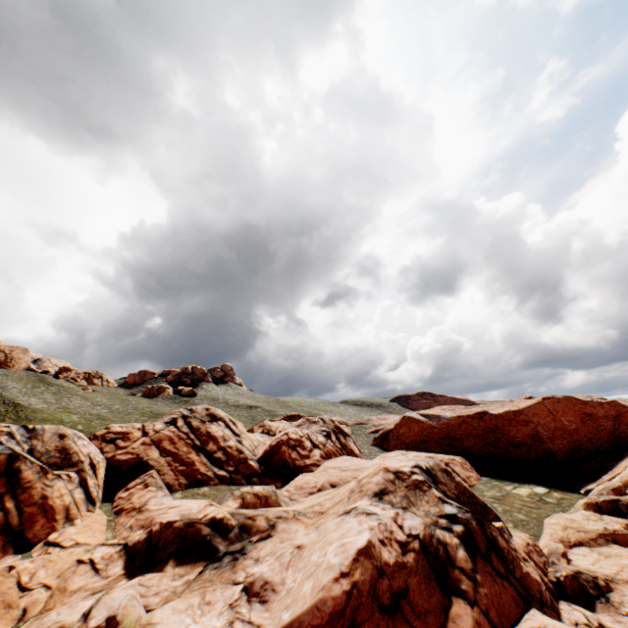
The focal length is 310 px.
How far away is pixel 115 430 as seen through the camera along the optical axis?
104 ft

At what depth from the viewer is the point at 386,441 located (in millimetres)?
50469

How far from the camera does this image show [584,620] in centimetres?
1420

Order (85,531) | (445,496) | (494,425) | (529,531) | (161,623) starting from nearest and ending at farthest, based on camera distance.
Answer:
(161,623) < (445,496) < (85,531) < (529,531) < (494,425)

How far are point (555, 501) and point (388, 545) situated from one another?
2954cm

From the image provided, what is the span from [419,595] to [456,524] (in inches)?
166

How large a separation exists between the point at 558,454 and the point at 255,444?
137 feet

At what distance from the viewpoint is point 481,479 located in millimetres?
37188

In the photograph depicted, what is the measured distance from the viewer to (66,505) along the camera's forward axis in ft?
68.4

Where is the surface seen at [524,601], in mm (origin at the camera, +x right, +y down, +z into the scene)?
(9060, 12396, 13516)

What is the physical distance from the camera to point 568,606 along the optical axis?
15.0m

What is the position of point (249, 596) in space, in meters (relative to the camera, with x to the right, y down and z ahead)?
(-2.76, 12.11, 13.48)

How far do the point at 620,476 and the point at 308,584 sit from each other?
107 ft

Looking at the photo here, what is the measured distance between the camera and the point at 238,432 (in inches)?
1455

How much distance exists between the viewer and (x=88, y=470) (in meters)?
24.2

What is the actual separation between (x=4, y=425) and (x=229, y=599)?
20.9 meters

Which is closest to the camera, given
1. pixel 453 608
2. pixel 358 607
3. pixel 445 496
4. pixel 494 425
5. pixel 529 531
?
pixel 358 607

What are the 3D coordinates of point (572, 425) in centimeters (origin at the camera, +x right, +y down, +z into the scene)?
(3644, 1569, 4425)

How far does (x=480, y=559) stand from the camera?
45.4ft

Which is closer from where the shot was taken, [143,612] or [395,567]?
[395,567]

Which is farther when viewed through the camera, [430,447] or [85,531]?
[430,447]

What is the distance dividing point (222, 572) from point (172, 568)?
2847 mm

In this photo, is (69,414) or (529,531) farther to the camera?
(69,414)
